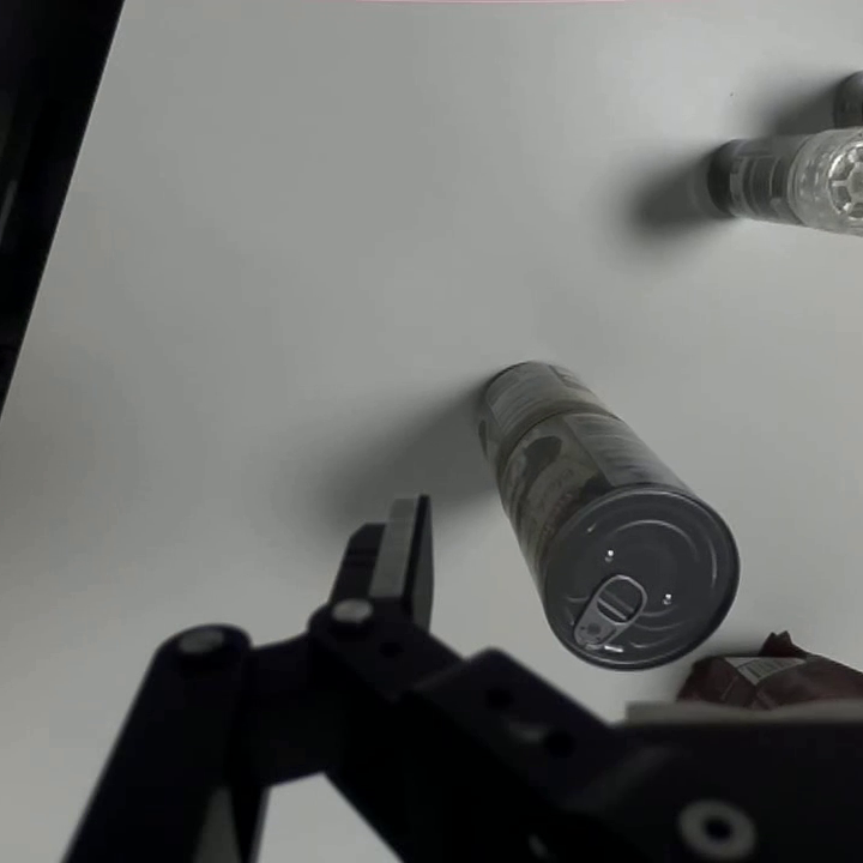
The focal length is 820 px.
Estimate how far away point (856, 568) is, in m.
0.56
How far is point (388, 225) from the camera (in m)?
0.45
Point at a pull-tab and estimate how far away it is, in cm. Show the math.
Location: (613, 609)
Opposite edges: (587, 647), (633, 579)
Size in pixels = sqrt((633 - 587)^2 + (647 - 579)^2) = 82 px
Physical size: about 3.1 cm
Distance = focal length * physical size / size in pixels = 820 * 3.1 / 82 = 31.0 cm
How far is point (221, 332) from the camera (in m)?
0.45
